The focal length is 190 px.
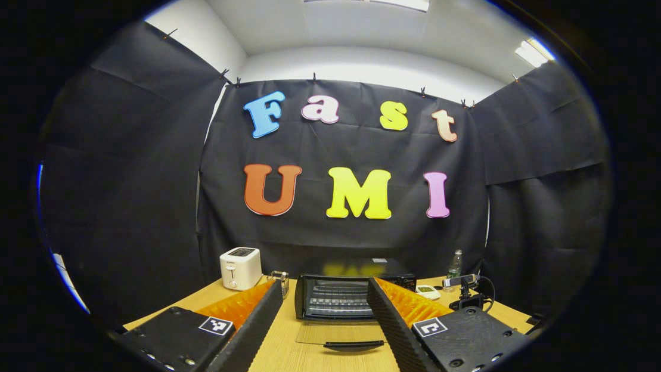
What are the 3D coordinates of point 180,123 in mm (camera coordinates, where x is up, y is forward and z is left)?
(354, 652, 709)

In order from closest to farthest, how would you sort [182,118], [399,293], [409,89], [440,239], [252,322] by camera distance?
[252,322], [399,293], [182,118], [440,239], [409,89]

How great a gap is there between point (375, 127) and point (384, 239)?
0.651 metres

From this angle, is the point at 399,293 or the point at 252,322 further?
the point at 399,293

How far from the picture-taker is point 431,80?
1.114 m

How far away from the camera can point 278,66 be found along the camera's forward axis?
44.08 inches

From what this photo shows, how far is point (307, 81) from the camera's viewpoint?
0.987 metres

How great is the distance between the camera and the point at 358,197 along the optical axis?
877mm

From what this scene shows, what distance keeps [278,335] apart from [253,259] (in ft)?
1.152

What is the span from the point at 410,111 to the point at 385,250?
89.7 centimetres

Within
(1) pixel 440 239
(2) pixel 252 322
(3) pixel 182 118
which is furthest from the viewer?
(1) pixel 440 239

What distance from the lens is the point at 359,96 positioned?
987 millimetres

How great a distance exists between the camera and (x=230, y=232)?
0.794 meters

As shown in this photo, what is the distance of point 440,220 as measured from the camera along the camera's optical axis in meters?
0.857

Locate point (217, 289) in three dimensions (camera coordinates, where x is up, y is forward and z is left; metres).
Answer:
(-0.392, 0.473, 0.388)

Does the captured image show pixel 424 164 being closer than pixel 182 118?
No

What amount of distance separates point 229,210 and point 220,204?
52 mm

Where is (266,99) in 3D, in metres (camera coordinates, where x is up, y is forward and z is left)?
(0.574, 0.952, 0.368)

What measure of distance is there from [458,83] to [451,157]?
3.057 ft

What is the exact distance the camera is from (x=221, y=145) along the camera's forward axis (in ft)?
2.811

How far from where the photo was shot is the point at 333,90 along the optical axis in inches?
38.81

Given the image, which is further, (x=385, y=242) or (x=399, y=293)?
(x=385, y=242)

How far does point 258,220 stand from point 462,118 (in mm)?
1389
